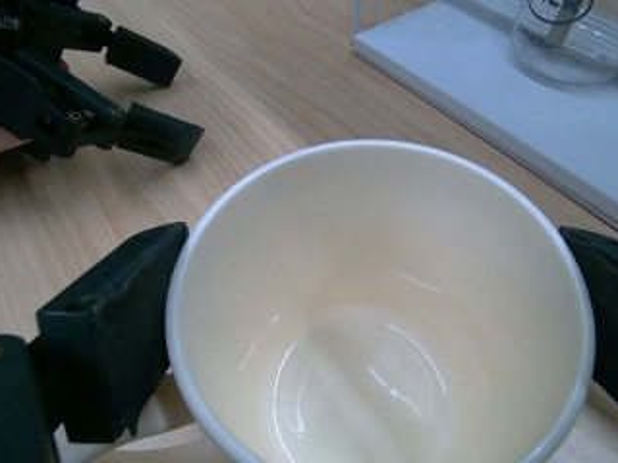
Q: Quick one: depth of the spot at (284, 344), in cm? Roughly is fine. Write numbers in words.
A: twelve centimetres
Q: Depth reading at the spot at (194, 60), in cm? Roughly is fine. Write numbers in words.
A: thirty-one centimetres
Q: Camera-to-spot at (566, 265) range, in cm? Roughly is fine. Write numbers in words.
A: eight centimetres
Q: What's the straight distance from the spot at (56, 80) over to the spot at (194, 60), in cm? Roughly is fine. Write numbers in words.
A: thirteen centimetres
